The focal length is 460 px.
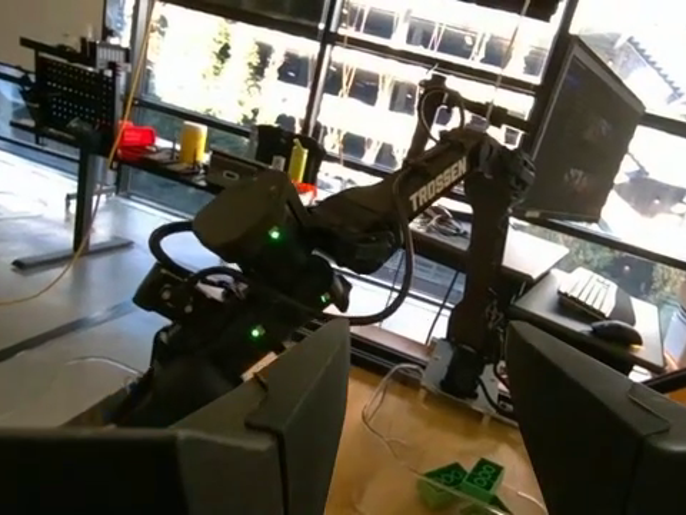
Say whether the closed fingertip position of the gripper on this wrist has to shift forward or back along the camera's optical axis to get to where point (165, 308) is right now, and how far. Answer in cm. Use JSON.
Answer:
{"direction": "forward", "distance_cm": 27.2}

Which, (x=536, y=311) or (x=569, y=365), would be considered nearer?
(x=569, y=365)

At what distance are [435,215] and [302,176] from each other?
1.27 meters

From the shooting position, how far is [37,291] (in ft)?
8.22

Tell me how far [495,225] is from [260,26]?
139.78 inches

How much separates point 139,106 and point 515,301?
387.0 cm

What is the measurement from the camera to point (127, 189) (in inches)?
162.46

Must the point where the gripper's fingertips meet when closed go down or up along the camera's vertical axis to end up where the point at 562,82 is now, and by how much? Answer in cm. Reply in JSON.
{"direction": "up", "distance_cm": 36.8}

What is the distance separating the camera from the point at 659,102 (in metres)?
2.87

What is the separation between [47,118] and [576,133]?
2.36m

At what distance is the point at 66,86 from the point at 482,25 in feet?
8.36

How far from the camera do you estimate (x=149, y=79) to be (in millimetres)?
3978

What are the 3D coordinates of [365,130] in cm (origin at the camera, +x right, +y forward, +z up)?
(17.7, 353.6, 96.3)

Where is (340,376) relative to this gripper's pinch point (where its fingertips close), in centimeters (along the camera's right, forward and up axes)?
(-2.1, -1.6, -0.3)

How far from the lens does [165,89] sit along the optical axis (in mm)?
3955

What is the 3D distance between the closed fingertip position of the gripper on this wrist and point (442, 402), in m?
0.67

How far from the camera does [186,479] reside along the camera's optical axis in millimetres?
39

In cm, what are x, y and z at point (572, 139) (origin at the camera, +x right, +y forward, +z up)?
(52.4, 100.9, 26.9)

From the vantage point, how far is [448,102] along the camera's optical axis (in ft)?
3.99

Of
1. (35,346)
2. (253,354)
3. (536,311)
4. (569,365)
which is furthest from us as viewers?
(35,346)

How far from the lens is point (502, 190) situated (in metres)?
0.57

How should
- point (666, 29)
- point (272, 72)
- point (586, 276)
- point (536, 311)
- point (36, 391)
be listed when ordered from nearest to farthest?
point (536, 311) → point (586, 276) → point (36, 391) → point (666, 29) → point (272, 72)

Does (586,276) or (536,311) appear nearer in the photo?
(536,311)

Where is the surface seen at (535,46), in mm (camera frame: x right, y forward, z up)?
(1338, 3101, 1468)

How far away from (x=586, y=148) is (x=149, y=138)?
85.19 inches

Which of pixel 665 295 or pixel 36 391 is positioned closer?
pixel 36 391

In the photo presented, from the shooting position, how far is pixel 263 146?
288.8cm
